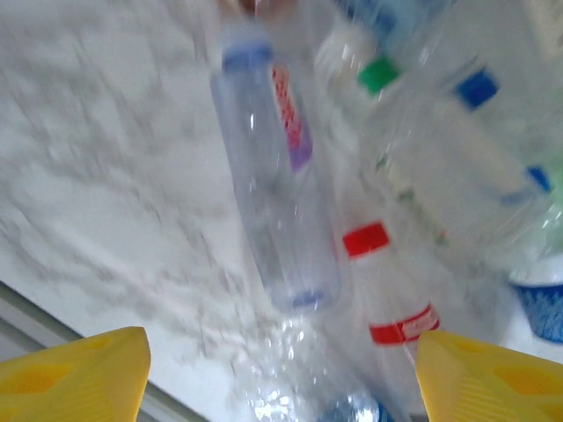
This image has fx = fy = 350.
Would the fingertips stop short of being level with the red cap at x=370, y=237 if the gripper moved 8cm the way it points?
=> Yes.
In comparison with the bottle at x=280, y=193, is the red cap at x=370, y=237 positioned left or right in the photo?
=> Right.
